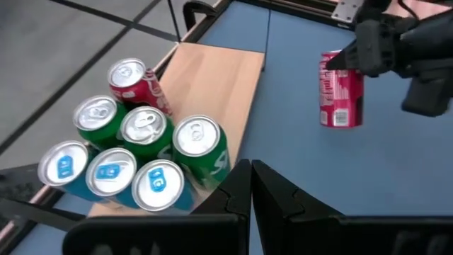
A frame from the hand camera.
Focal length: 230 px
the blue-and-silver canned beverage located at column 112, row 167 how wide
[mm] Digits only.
50
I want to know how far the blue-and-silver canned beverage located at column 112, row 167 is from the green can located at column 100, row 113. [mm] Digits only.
88
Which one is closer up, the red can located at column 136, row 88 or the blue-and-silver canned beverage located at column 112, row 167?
blue-and-silver canned beverage
